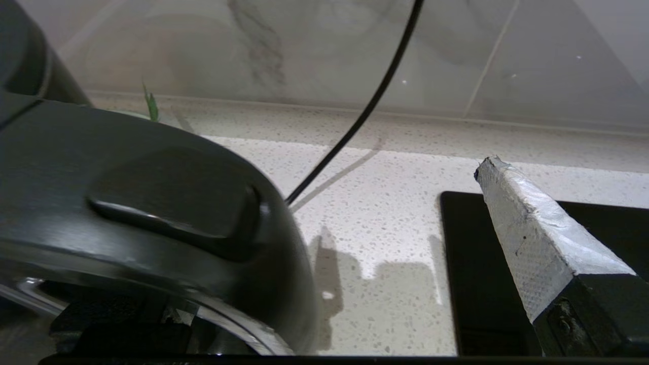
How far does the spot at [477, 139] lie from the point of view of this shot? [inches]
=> Looking through the camera, the spot at [477, 139] is about 14.4in away.
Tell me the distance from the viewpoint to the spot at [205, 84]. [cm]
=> The spot at [205, 84] sits 33.2cm from the camera.
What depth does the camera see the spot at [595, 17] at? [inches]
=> The camera is separated from the spot at [595, 17] by 10.2in.
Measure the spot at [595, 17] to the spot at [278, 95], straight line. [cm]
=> The 3D distance between the spot at [595, 17] and the spot at [278, 95] comes to 27.8cm.
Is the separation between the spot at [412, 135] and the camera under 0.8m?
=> Yes
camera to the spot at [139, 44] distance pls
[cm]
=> Measured from the camera, the spot at [139, 44] is 30.2cm away.
